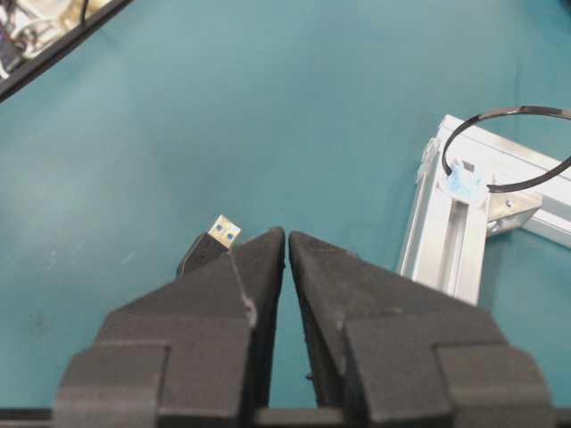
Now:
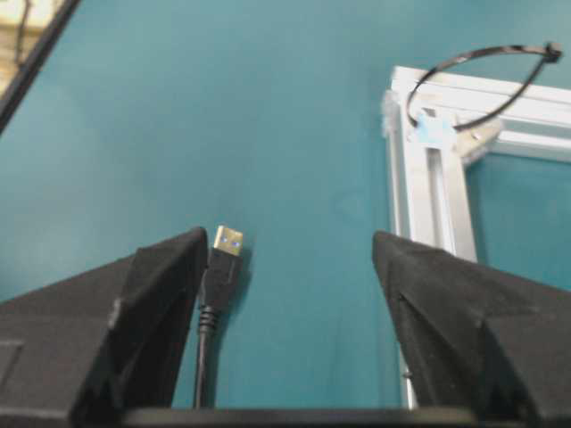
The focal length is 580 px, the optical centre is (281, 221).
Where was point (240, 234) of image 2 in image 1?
[238, 230]
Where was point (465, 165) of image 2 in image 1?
[490, 229]
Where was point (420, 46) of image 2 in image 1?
[480, 109]
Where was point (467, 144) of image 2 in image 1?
[497, 208]
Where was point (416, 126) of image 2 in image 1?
[449, 174]
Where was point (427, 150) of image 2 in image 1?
[455, 202]
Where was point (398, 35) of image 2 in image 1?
[461, 92]
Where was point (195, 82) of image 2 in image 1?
[245, 79]
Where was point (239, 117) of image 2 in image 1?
[277, 122]
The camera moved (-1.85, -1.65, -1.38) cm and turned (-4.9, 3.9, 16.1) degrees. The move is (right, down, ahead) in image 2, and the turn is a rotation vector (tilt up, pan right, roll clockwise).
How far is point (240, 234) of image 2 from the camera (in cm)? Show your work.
In image 1: (238, 230)
Lens distortion: small
With the camera's turn undone = (238, 230) rotated by (4.9, -3.9, -16.1) degrees = (196, 198)
Parallax in x = 196 − 240 = -44 px
Pixels from centre = 196 − 281 = -85 px
Depth = (focal length × move right − pixels from centre × move ahead) ÷ parallax = (580 × (-1.85) − (-85) × (-1.38)) ÷ (-44) = (-1073 − 117.3) ÷ (-44) = -1190.3 ÷ (-44) = 27.1 cm
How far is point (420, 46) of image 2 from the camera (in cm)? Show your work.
In image 1: (480, 109)
Lens distortion: small
With the camera's turn undone = (480, 109) rotated by (4.9, -3.9, -16.1) degrees = (396, 14)
Parallax in y = 14 − 46 = -32 px
Pixels from centre = 14 − 221 = -207 px
Depth = (focal length × move down − pixels from centre × move ahead) ÷ parallax = (580 × (-1.65) − (-207) × (-1.38)) ÷ (-32) = (-957 − 285.66) ÷ (-32) = -1242.66 ÷ (-32) = 38.8 cm
